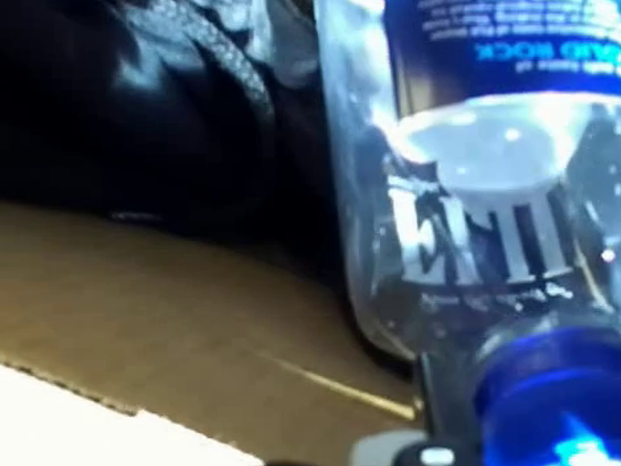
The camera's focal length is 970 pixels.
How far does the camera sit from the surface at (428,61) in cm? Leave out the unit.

17

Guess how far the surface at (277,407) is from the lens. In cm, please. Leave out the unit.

18

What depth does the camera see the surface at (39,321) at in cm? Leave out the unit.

19

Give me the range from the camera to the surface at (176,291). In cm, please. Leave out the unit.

23

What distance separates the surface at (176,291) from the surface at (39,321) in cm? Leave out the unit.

5

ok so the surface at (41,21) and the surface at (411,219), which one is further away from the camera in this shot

surface at (41,21)

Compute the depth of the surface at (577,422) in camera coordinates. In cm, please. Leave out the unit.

14

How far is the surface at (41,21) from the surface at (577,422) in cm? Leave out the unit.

18

